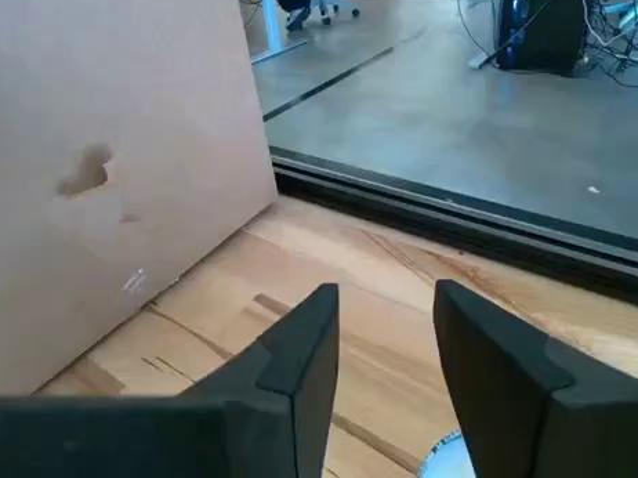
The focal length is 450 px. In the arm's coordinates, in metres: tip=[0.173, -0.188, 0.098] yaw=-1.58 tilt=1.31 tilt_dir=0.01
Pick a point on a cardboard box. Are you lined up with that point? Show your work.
Cardboard box: at (91, 173)
Where the gripper would land if lowered straight down: below the image
Gap right in the image ≈ -0.141 m
Gap up in the image ≈ 0.122 m
Image right, in the arm's axes = (cos(yaw), sin(yaw)) = (cos(-1.58), sin(-1.58)) = (-0.009, -1.000)
Image up, in the arm's axes = (-sin(yaw), cos(yaw)) = (1.000, -0.009)
Move = gap right * image right + gap up * image up = -0.141 * (-0.009, -1.000) + 0.122 * (1.000, -0.009) = (0.123, 0.140) m
New position = tip + move = (0.173, -0.188) + (0.123, 0.140) = (0.296, -0.048) m
Distance to move = sqrt(0.123^2 + 0.140^2) = 0.186 m
Lined up (within 0.02 m)? 0.186 >= 0.02, so no
